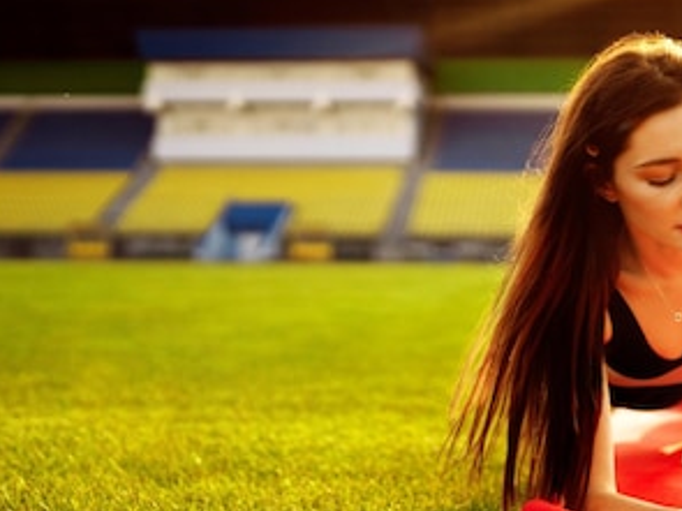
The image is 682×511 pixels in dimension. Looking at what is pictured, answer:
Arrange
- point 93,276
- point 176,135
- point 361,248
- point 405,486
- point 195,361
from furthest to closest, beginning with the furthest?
1. point 176,135
2. point 361,248
3. point 93,276
4. point 195,361
5. point 405,486

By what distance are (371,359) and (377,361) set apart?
0.36 ft

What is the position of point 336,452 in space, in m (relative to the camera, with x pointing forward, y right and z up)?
(3.59, -0.01, -0.65)

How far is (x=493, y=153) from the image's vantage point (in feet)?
78.0

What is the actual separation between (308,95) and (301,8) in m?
2.47

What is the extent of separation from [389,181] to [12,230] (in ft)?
25.4

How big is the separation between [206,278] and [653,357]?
11.9 metres

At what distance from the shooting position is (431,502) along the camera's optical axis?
283cm

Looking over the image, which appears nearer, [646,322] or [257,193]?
[646,322]

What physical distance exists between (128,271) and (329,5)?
30.6 ft

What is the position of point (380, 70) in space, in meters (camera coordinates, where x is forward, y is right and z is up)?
(24.23, 0.90, 4.22)

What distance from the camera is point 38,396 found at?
493 cm

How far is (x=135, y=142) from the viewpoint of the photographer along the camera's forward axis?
1018 inches

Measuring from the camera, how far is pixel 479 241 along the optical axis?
19.9 m

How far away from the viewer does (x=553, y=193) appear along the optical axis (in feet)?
7.78

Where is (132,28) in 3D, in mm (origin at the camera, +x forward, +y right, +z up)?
(24138, -4553, 5022)

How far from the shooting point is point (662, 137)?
211 centimetres

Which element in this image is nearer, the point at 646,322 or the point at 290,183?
the point at 646,322

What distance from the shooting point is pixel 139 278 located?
14085 mm

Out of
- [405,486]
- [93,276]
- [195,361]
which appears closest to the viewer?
[405,486]

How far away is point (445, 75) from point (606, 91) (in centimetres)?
2393

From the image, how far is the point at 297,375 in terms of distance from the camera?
558 cm

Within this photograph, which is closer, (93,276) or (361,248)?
(93,276)
